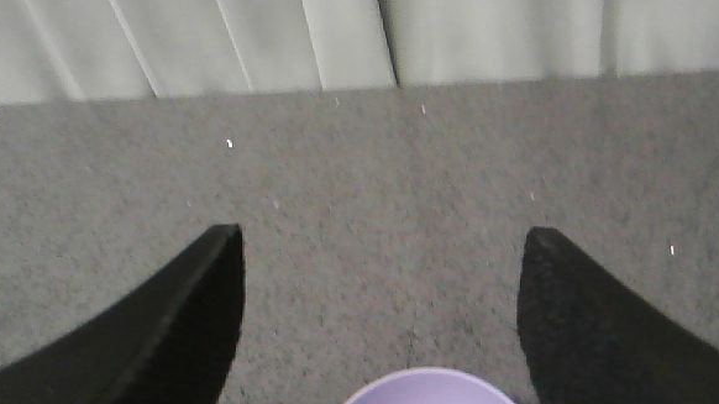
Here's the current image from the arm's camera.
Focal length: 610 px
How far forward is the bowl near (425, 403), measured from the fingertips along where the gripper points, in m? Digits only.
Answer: 0.188
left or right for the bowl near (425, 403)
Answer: right
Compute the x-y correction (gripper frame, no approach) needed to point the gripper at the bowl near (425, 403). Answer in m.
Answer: right 0.026 and down 0.230
